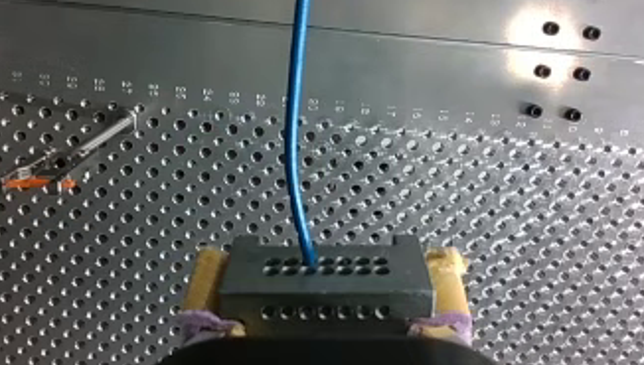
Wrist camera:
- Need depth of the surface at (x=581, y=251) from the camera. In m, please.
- 0.49 m, roughly.
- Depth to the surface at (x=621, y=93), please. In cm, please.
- Estimated at 45 cm.
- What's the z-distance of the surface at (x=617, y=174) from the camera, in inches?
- That's 18 in.
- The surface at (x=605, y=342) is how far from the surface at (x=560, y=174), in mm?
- 161 mm
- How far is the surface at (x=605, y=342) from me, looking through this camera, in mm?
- Estimated at 515 mm.
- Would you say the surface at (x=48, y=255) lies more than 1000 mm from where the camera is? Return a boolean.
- False
